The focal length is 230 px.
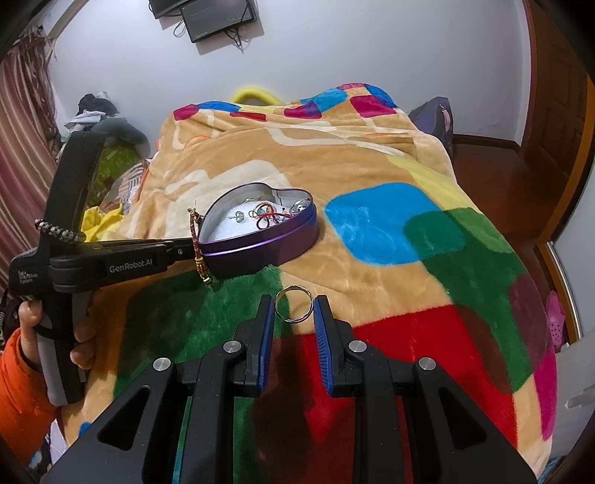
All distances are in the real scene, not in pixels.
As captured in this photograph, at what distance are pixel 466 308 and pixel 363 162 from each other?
200mm

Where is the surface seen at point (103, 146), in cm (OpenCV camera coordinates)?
(-131.1, -70.5, 110.3)

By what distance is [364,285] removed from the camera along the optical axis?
144 mm

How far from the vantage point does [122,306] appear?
166mm

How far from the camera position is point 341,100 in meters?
0.557

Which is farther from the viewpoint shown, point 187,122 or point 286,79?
point 286,79

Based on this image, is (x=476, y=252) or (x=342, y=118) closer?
(x=476, y=252)

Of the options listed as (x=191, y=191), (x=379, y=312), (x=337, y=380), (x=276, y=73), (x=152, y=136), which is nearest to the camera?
(x=337, y=380)

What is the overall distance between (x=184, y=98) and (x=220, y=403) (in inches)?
65.64

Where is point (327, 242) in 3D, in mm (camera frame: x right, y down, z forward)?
(30, -3, 184)

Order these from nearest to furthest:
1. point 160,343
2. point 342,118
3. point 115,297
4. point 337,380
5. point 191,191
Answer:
point 337,380
point 160,343
point 115,297
point 191,191
point 342,118

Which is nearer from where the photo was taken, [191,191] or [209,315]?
[209,315]

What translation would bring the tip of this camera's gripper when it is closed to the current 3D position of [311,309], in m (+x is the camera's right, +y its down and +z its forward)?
(0.013, 0.003, 0.011)

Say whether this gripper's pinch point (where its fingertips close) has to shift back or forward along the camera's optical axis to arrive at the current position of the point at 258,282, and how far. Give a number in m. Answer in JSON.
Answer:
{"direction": "forward", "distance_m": 0.038}

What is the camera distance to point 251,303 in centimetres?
15.8

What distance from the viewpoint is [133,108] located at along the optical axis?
46.53 inches

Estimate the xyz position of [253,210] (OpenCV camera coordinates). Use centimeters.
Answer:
(-3.4, -3.3, 21.3)

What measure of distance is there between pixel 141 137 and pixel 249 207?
69.66 inches

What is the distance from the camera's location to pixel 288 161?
293 mm

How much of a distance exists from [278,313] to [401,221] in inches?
4.92

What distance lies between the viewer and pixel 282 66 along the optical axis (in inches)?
40.53

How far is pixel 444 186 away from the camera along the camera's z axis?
20.9 cm

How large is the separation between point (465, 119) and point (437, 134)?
1.726 ft

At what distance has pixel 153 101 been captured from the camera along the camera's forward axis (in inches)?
45.84

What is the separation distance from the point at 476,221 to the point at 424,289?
114 mm

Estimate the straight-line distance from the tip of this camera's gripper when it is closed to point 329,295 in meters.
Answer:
0.028

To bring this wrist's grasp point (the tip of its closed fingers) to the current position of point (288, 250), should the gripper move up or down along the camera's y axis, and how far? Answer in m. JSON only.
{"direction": "up", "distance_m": 0.033}
